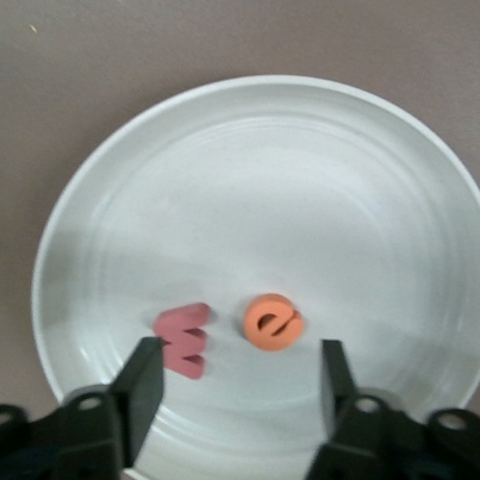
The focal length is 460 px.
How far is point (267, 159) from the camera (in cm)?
19.9
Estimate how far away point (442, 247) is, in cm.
20.5
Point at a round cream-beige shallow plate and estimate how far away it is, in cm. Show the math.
Pixel: (367, 147)
Opposite edges: (45, 373), (474, 182)
Apparent size = √((474 − 45)² + (373 − 182)²) = 470 px
True size ≈ 19.2 cm
Distance from the camera = focal length × true size ÷ apparent size = 460 × 19.2 ÷ 470 = 18.8 cm
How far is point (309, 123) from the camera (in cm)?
19.0
